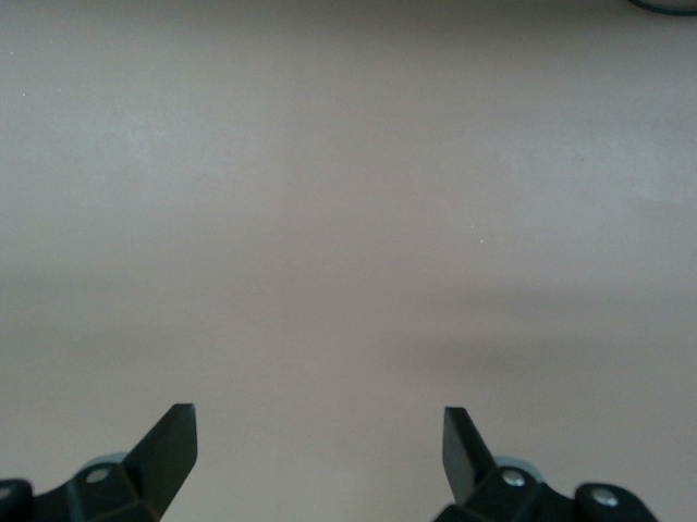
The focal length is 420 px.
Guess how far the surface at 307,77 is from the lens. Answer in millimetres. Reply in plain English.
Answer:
I'd say 521 mm.
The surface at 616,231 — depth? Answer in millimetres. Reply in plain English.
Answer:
Maybe 547 mm.
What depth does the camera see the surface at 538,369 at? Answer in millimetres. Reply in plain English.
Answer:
Maybe 568 mm.
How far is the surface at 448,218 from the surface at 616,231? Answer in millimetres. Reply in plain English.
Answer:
Close to 223 mm.
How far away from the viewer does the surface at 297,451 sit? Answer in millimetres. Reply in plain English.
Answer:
584 mm from the camera.
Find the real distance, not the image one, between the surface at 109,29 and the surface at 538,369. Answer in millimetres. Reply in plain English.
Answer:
Roughly 700 mm.
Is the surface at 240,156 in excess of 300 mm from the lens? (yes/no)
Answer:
Yes.
